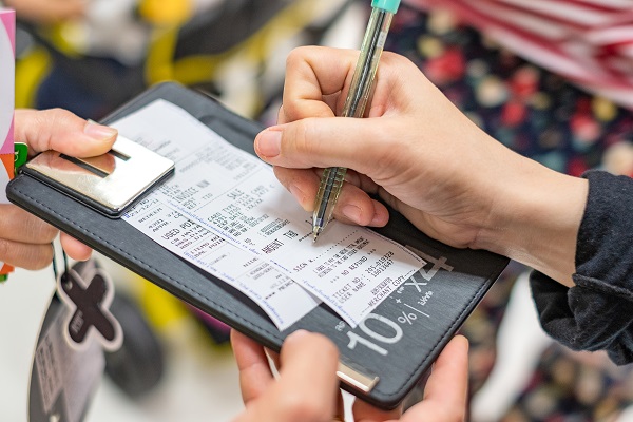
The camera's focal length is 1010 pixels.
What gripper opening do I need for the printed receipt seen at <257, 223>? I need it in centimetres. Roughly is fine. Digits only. 5
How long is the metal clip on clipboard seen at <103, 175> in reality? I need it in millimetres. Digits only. 70
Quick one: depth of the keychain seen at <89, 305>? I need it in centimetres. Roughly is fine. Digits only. 52
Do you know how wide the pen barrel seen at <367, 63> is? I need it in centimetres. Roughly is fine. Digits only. 1
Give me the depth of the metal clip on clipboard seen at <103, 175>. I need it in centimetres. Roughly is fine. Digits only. 48
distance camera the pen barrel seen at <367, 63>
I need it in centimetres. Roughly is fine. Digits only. 47
